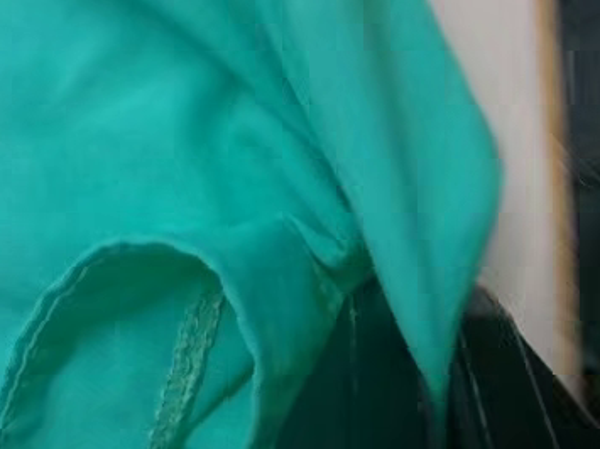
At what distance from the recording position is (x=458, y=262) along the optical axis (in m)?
0.077

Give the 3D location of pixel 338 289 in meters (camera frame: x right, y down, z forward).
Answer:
(0.005, 0.008, 0.087)

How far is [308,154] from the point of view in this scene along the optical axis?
0.309ft

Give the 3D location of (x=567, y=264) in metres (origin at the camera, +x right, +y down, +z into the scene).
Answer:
(0.036, 0.005, 0.087)

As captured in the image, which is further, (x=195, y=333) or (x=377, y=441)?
(x=195, y=333)

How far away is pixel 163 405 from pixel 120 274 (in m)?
0.020

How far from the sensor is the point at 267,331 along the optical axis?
7.8 cm

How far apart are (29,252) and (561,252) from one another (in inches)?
2.98

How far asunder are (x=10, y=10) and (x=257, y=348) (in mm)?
70

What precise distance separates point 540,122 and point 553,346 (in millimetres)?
30

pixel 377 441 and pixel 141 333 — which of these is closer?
pixel 377 441

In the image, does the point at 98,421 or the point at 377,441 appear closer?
the point at 377,441

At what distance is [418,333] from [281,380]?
1.7 centimetres

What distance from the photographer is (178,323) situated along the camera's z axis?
94 mm

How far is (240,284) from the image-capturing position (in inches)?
3.05

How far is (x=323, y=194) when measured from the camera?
9.2 centimetres

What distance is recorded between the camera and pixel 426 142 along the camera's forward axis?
0.083 metres

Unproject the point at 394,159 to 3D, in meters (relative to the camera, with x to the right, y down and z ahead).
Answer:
(0.012, -0.008, 0.081)

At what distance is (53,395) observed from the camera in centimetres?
9.7

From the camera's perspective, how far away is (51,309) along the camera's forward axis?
0.303 ft
